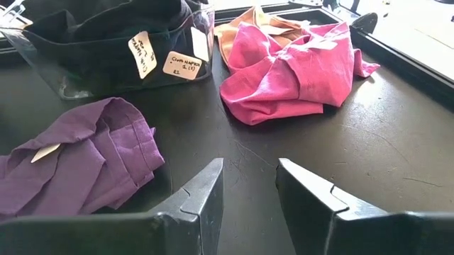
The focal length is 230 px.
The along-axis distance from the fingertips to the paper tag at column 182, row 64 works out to 238 mm.
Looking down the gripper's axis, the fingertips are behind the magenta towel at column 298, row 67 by 183 mm.
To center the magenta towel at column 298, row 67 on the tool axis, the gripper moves 68 mm to the right and 27 mm up.
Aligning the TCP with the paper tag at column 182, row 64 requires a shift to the left.
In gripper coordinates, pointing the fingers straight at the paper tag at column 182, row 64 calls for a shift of 80 mm to the left and 26 mm up.
